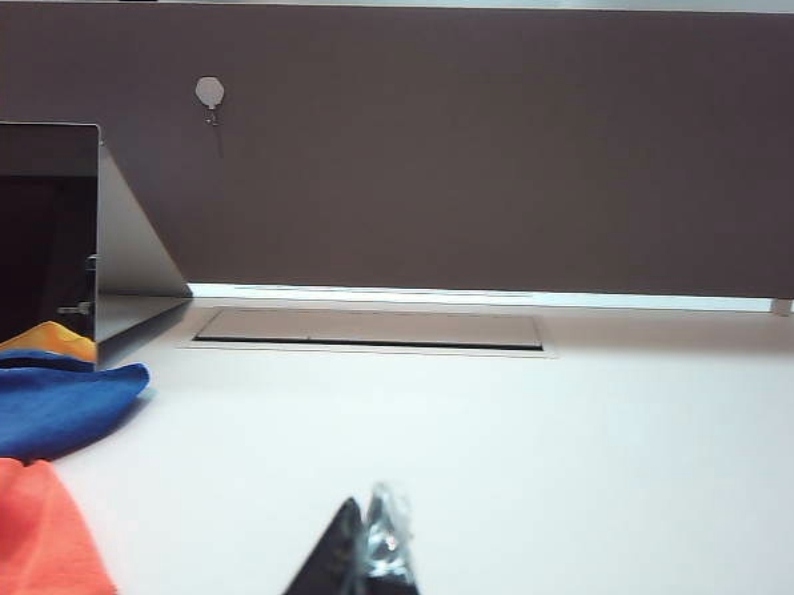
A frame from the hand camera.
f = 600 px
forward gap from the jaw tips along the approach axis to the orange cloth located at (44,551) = 133 millimetres
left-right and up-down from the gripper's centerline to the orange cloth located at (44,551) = 198 millimetres left; 217 millimetres down
